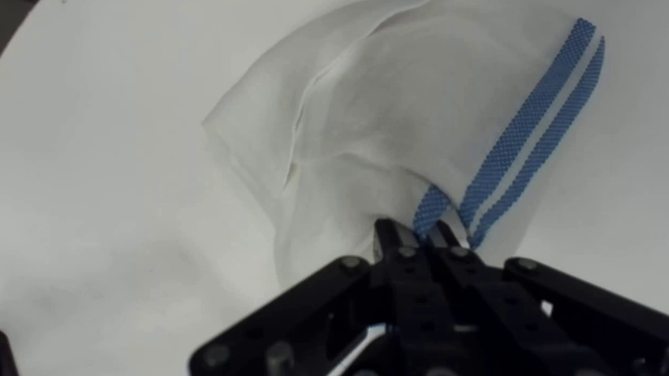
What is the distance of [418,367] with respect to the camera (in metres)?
0.074

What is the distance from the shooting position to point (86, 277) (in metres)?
0.390

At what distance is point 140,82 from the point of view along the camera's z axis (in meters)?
0.338

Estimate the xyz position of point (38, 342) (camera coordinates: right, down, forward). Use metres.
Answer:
(-0.313, 0.163, 0.419)

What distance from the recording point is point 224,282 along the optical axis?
0.368m

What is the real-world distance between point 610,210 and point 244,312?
31.9cm

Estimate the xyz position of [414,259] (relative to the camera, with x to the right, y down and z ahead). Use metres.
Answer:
(0.025, 0.023, 0.125)

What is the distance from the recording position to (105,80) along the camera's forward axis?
1.125ft

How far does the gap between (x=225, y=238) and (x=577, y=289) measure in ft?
0.979

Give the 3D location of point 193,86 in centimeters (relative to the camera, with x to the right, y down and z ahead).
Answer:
(-11.8, -8.4, 33.1)

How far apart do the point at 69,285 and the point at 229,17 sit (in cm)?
30.6

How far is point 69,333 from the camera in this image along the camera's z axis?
40.9 cm

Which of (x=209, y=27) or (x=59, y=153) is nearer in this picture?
(x=209, y=27)

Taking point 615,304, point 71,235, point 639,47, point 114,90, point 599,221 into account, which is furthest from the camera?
point 71,235

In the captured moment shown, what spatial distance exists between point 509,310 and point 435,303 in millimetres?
18

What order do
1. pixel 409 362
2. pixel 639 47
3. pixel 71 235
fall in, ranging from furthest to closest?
1. pixel 71 235
2. pixel 639 47
3. pixel 409 362

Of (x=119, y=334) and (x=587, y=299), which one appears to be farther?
(x=119, y=334)

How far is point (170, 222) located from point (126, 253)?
0.191 ft

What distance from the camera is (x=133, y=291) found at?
38.5 cm

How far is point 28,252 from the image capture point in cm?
39.6

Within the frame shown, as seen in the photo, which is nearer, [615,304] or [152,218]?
[615,304]

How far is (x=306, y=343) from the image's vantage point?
0.096m

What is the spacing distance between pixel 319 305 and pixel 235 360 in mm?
26
